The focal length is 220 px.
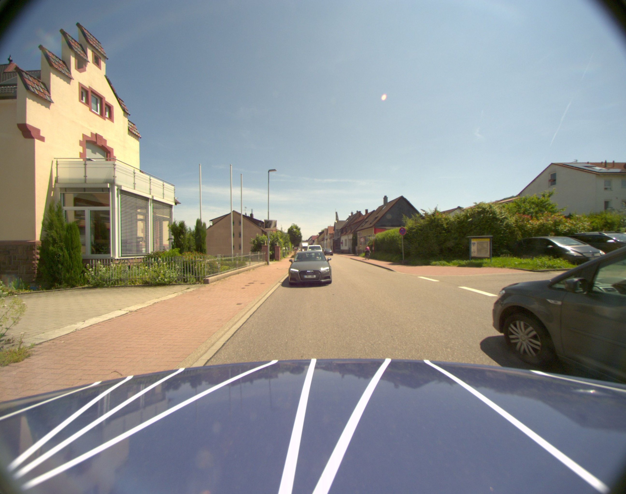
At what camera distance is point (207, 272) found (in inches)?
394

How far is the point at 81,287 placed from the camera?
9.38 meters

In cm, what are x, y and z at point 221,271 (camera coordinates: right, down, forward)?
(-475, 115, 1130)

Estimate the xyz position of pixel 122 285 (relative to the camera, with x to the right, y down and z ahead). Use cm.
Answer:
(-777, 148, 892)

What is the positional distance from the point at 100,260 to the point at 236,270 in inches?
244

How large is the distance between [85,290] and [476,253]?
1993cm

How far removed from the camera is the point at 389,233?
935 inches

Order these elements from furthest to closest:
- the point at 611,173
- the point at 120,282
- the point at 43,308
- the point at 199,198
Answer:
1. the point at 611,173
2. the point at 199,198
3. the point at 120,282
4. the point at 43,308

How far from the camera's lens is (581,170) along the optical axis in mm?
30797

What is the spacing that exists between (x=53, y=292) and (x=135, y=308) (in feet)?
20.8

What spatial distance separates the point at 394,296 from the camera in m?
7.12

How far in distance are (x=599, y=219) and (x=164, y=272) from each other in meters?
26.9

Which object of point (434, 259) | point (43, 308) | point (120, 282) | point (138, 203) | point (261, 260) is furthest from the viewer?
point (261, 260)

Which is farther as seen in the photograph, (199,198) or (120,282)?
(199,198)

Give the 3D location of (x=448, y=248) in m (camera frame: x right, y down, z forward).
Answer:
(9.57, -0.07, 15.67)

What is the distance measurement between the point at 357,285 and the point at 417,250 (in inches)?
394

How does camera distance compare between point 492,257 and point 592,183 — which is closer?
point 492,257

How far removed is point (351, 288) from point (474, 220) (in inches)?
458

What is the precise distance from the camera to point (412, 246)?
1723cm

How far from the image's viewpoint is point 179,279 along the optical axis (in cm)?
942

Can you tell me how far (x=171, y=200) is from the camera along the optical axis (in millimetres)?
13908

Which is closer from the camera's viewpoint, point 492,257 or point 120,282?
point 120,282

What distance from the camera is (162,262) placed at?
912 cm
